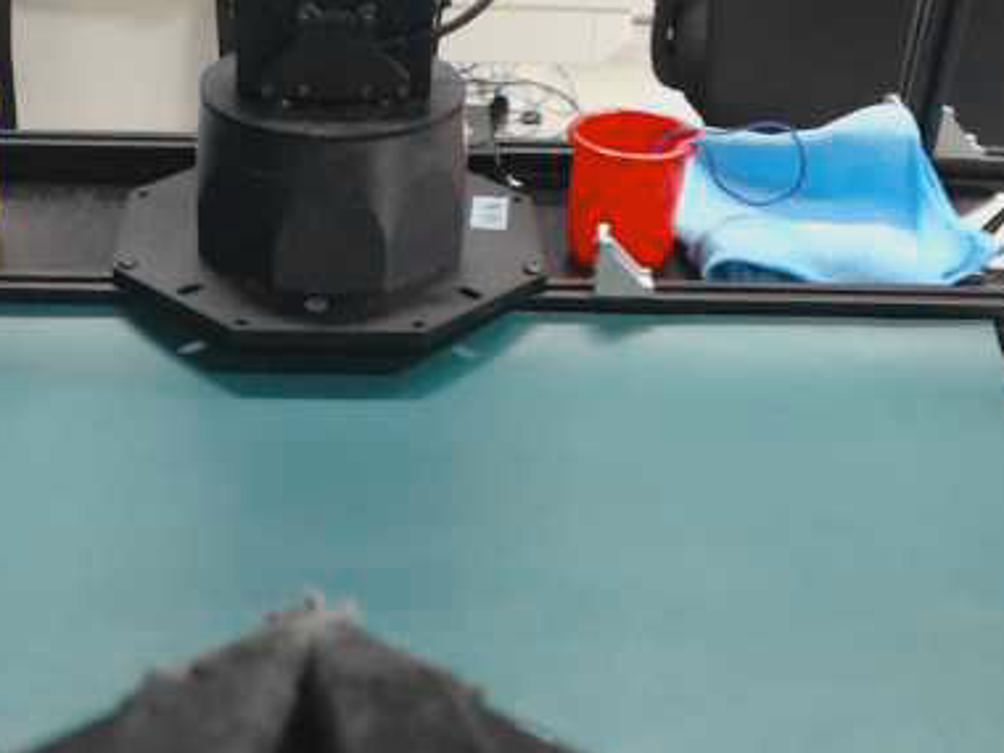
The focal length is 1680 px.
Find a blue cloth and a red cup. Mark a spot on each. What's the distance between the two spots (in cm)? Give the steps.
Blue cloth: at (828, 199), depth ≈ 77.0 cm
Red cup: at (630, 183), depth ≈ 70.9 cm
Gap in the image plane ≈ 10.3 cm
Depth gap = 77.0 − 70.9 = 6.1 cm
Distance = √(gap in the image plane² + depth gap²) = √(10.3² + 6.1²) = 12.0 cm
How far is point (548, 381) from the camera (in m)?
0.654
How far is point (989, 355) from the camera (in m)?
0.679
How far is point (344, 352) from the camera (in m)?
0.647
